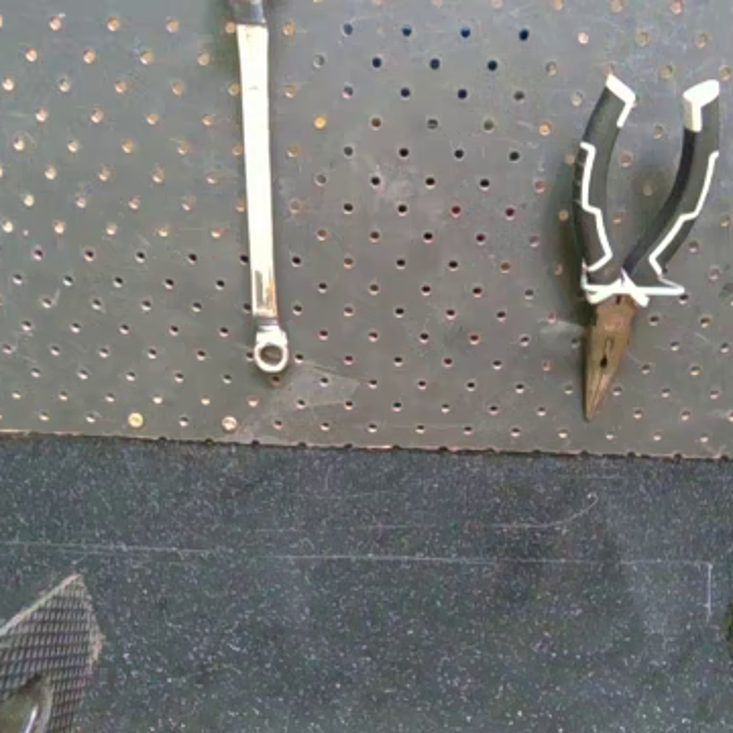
> To get the tool pointing straight at the pegboard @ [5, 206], which way do I go and by how much? I need it in centimeters. Roughly is fine. Leave out the unit. Use signs: + is left and down.
(21, 0)
> Does the wrench lie closer than 10 centimeters to the tips of the claw? (yes/no)
No
> would 40 centimeters of forward travel leave the gripper short of the pliers @ [624, 282]
(yes/no)
No
> For alignment with the pliers @ [624, 282], is a rightward move of the end effector required? (yes/no)
Yes
> Is the pegboard still farther away than 20 centimeters along the line the tool tip is pointing? (yes/no)
Yes
